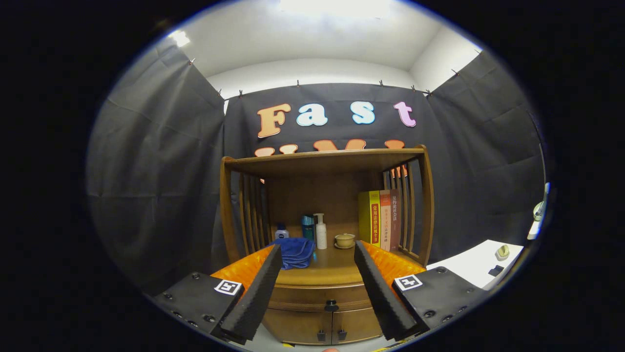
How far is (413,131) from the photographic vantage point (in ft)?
3.507

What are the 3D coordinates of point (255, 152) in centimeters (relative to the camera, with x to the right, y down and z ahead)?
(-46.8, -22.3, 112.4)

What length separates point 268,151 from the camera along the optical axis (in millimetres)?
1117

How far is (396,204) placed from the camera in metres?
0.524

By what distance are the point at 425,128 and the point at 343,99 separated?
0.769m

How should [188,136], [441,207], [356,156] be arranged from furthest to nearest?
[441,207] > [188,136] > [356,156]

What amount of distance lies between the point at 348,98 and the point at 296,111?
457mm

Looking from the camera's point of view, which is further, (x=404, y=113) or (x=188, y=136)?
(x=404, y=113)

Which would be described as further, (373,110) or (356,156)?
(373,110)

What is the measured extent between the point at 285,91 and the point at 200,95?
76.8 centimetres

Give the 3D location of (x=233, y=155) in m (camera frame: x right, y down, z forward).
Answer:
(-0.632, -0.195, 1.056)

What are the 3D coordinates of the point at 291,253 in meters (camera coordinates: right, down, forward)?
(-0.088, 0.295, 0.473)

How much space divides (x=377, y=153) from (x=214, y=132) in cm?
115.0

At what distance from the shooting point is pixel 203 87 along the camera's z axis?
0.811 metres

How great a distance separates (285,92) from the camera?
3.907ft

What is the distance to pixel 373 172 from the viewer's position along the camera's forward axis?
0.708 m

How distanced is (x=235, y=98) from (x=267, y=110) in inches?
16.84

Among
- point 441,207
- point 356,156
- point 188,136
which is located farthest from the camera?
point 441,207

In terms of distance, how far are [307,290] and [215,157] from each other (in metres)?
1.065

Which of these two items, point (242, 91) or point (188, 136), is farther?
point (242, 91)

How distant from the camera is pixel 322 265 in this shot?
47.4cm

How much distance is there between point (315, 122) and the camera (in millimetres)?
1115

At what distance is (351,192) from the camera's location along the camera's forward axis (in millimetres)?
712
